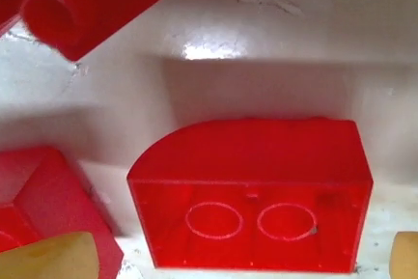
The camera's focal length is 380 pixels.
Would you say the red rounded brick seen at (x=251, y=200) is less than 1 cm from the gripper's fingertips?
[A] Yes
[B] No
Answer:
[B]
